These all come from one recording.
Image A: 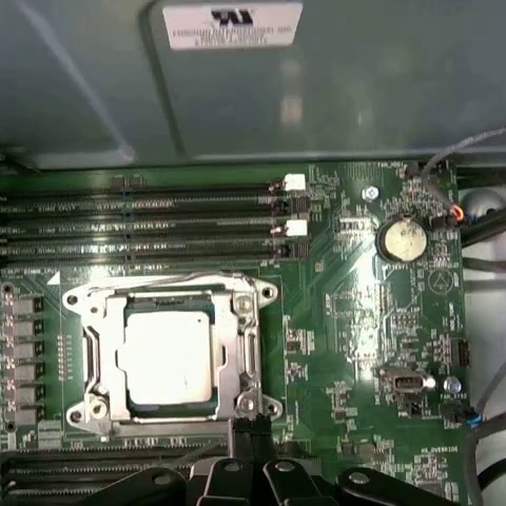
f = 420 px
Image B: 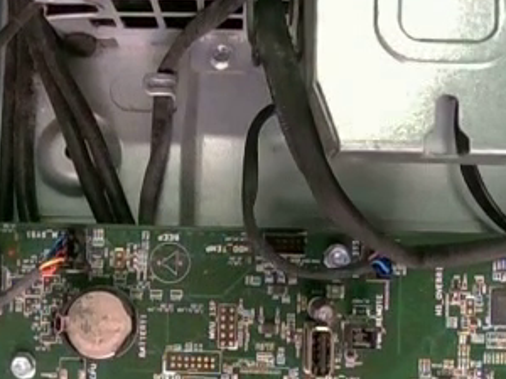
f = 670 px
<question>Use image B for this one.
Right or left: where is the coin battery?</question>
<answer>Left.</answer>
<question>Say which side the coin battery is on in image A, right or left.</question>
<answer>Right.</answer>
